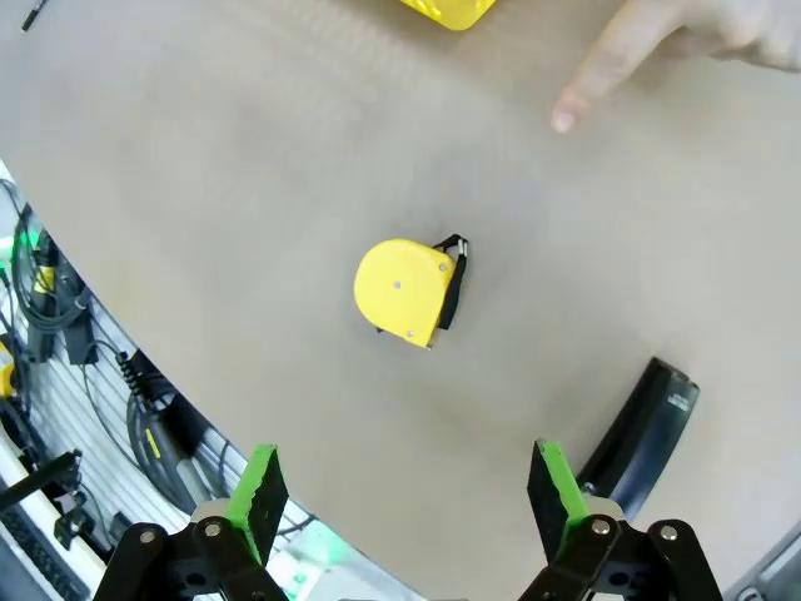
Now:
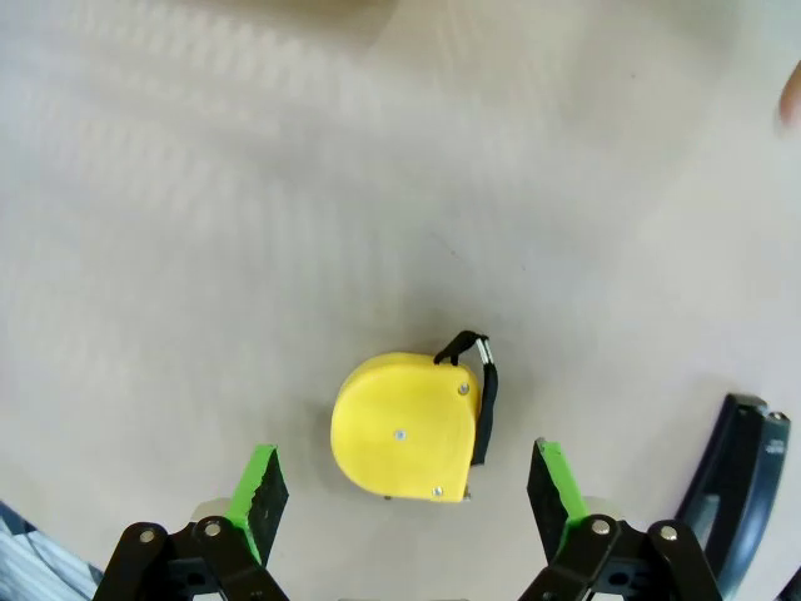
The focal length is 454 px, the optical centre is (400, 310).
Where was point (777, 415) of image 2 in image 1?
[686, 379]
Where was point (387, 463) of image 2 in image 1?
[383, 303]
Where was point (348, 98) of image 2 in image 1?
[421, 84]
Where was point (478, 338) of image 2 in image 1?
[461, 239]
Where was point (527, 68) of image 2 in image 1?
[536, 87]
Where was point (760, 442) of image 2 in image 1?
[665, 393]
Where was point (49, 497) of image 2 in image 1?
[140, 301]
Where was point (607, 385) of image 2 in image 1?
[549, 308]
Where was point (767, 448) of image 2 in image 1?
[670, 399]
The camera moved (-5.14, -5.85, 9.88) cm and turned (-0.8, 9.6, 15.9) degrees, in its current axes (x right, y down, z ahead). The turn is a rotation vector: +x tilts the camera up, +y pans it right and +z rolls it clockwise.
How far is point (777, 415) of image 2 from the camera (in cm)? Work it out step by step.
In image 1: (686, 379)
Lens distortion: too large to triangulate
Estimated depth: about 17.3 cm
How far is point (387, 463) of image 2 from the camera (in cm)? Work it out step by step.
In image 1: (383, 303)
Lens distortion: small
With the camera's turn undone = (383, 303) rotated by (0.8, -9.6, -15.9) degrees = (304, 312)
Shift in y = 312 - 463 = -151 px
Pixels from centre = 312 - 310 = 2 px
Depth = (focal length * move down - pixels from centre * move ahead) / shift = (454 * (-5.85) - 2 * 9.88) / (-151) = (-2655.9 - 19.76) / (-151) = -2675.66 / (-151) = 17.7 cm
